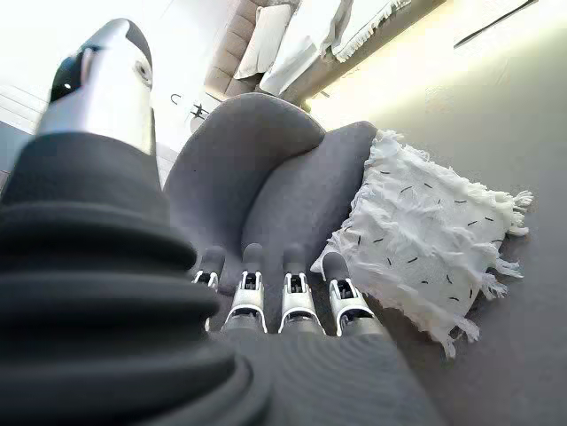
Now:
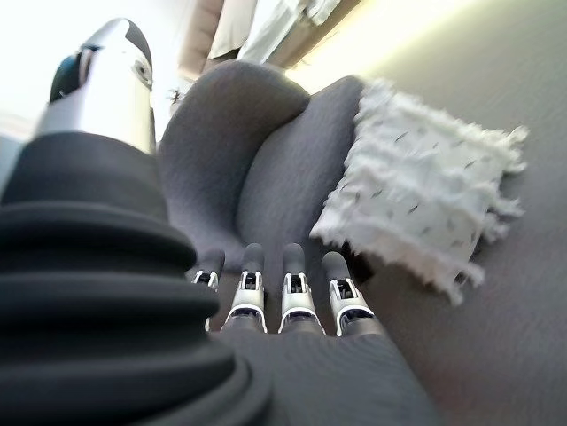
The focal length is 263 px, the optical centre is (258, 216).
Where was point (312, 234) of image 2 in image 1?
[313, 269]
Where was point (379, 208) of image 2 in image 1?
[379, 255]
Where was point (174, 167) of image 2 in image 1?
[187, 183]
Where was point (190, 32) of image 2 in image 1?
[219, 53]
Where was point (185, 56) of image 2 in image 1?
[212, 74]
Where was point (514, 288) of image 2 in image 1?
[506, 351]
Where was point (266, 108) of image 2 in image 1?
[281, 139]
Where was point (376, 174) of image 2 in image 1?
[379, 222]
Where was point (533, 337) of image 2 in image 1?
[519, 404]
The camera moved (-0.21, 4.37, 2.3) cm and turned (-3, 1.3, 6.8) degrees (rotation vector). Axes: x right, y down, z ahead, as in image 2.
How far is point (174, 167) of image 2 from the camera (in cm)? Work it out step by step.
In image 1: (187, 183)
Lens distortion: small
With the camera's turn undone = (187, 183) rotated by (3, -1.3, -6.8) degrees = (176, 178)
Shift in y = 178 − 167 = 11 px
Pixels from centre = 178 − 216 = -38 px
Depth = (focal length × move down − pixels from centre × move ahead) ÷ shift = (263 × 4.37 − (-38) × 2.3) ÷ 11 = (1149.31 − (-87.4)) ÷ 11 = 1236.71 ÷ 11 = 112.4 cm
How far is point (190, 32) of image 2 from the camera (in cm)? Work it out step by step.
In image 1: (219, 53)
Lens distortion: small
With the camera's turn undone = (219, 53) rotated by (3, -1.3, -6.8) degrees = (191, 39)
Shift in y = 39 − 32 = 7 px, too small to triangulate
Estimated depth ≈ 223.9 cm
